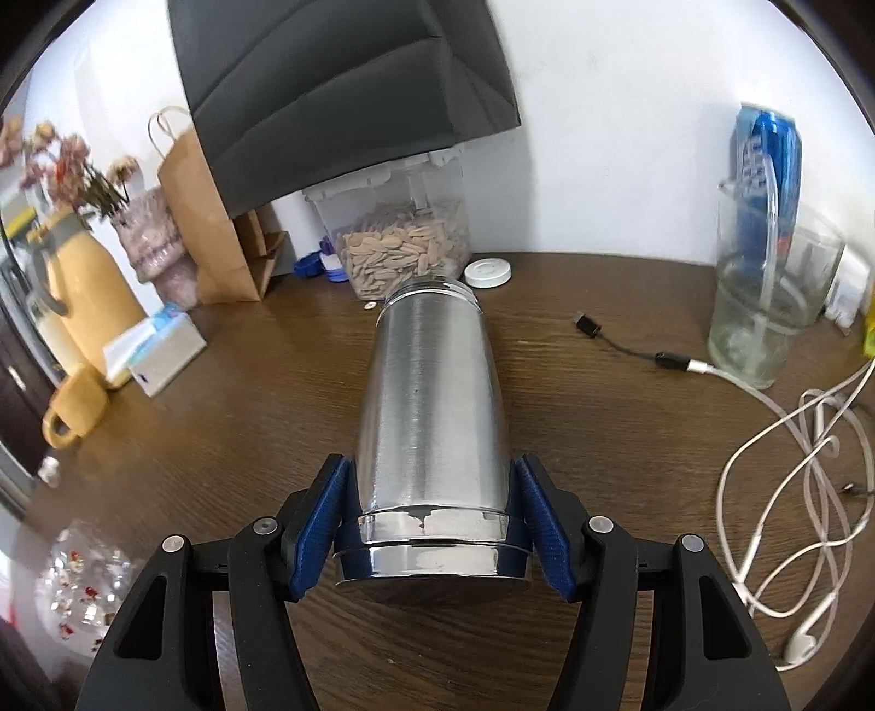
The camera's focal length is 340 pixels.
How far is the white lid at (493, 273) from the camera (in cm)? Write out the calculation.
True size ≈ 4.2 cm
Endpoints: (463, 273), (512, 273)
Size in the image = 512 - 463 = 49 px
Depth = focal length * true size / size in the image = 340 * 4.2 / 49 = 29.1 cm
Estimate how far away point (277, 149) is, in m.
0.180
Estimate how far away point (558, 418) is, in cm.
16.4
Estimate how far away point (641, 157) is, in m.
0.205
